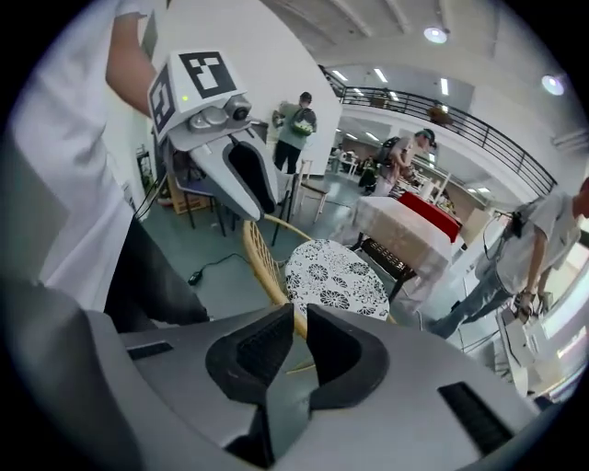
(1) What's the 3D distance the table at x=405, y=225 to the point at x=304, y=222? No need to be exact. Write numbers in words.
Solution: one thousand two hundred forty millimetres
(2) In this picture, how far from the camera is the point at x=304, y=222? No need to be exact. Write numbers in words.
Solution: one thousand seven hundred fifty-nine millimetres
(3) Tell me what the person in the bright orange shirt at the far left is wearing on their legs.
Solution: The person at the far left is wearing a white shirt, not an orange one, with dark trousers.
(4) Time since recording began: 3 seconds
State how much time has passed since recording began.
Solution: 3 seconds have passed since recording began.
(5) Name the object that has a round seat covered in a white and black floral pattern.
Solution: It is a chair.
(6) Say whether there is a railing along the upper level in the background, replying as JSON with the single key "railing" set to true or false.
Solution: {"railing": true}
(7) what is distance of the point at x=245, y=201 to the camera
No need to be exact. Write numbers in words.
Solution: one hundred thirty-eight millimetres
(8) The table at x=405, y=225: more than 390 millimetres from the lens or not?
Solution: yes
